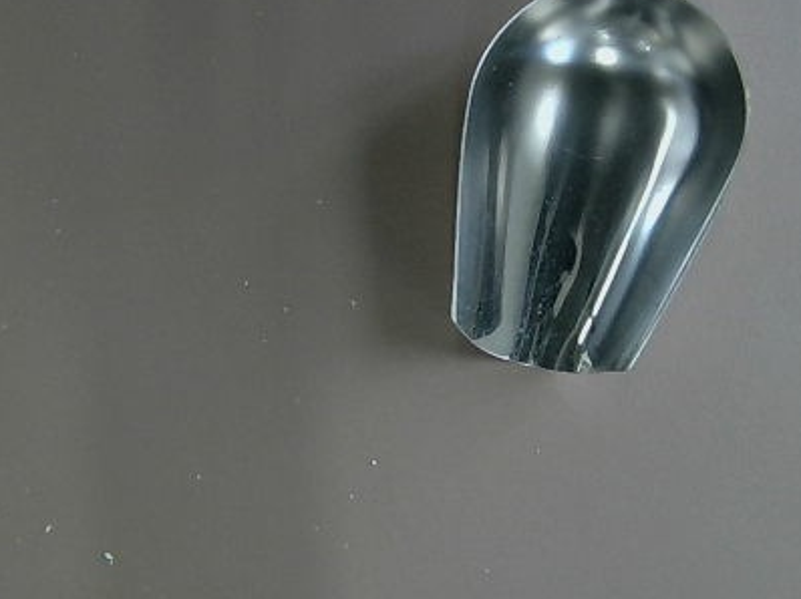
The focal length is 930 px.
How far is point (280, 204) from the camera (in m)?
0.37
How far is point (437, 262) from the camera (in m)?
0.37
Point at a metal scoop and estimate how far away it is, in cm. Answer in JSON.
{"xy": [602, 137], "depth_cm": 34.4}
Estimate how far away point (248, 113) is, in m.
0.37
